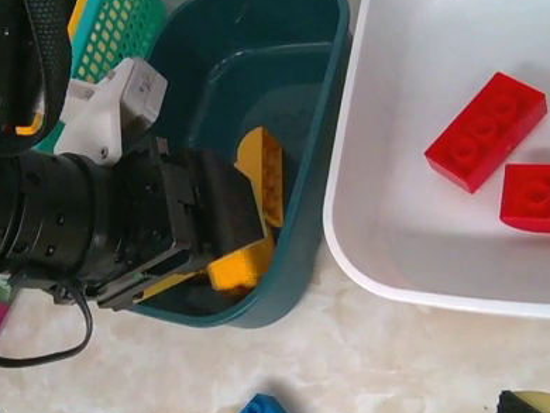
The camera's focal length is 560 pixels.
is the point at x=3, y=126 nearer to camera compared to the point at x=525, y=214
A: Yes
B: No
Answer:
A: Yes
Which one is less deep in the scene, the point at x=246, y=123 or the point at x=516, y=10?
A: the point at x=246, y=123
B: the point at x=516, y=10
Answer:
B: the point at x=516, y=10
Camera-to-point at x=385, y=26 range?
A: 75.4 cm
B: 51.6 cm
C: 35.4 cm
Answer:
C: 35.4 cm
